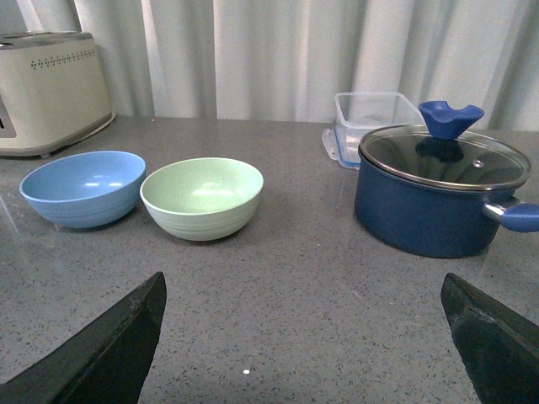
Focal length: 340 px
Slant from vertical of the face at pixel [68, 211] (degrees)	12
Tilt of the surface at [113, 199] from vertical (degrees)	12
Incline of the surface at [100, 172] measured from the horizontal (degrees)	64
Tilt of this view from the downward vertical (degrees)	60
